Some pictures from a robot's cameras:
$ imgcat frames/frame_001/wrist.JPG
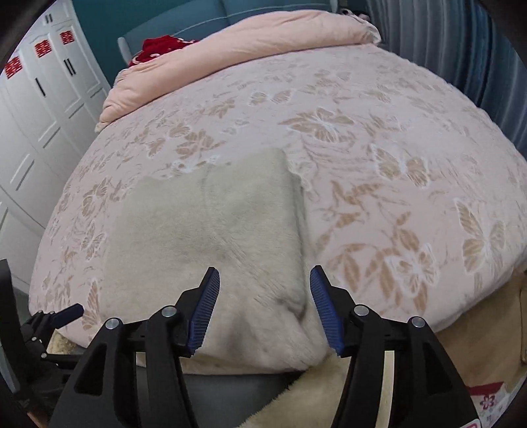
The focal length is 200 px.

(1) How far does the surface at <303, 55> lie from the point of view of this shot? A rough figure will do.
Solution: 74 cm
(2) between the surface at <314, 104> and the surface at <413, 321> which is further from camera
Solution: the surface at <314, 104>
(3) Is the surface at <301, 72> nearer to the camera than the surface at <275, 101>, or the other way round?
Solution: the surface at <275, 101>
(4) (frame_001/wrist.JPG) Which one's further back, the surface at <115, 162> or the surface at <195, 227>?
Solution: the surface at <115, 162>
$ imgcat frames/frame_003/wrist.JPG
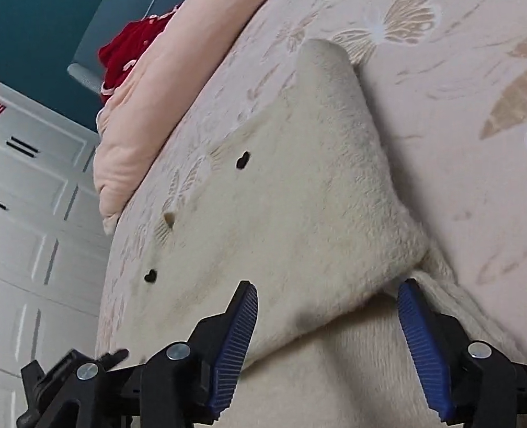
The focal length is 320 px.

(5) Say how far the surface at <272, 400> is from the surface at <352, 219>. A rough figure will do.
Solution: 11 cm
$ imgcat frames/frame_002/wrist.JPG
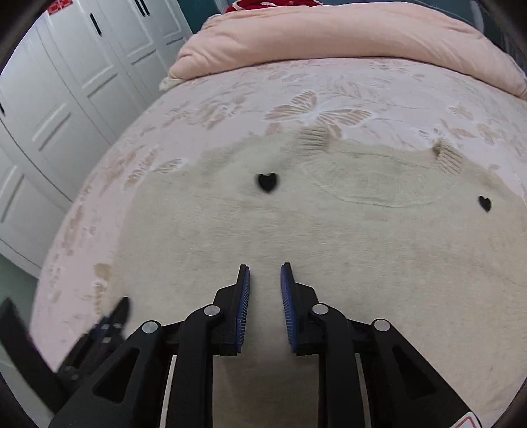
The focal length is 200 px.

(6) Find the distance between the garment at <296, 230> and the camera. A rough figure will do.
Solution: 15 cm
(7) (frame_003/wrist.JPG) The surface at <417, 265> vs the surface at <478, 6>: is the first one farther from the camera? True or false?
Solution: false
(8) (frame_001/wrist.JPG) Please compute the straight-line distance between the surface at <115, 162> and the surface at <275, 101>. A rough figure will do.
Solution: 51 cm
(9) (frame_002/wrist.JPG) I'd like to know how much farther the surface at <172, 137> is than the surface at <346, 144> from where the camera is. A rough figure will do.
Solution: 12 cm
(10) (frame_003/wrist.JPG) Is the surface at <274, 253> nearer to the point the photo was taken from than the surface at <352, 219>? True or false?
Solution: false
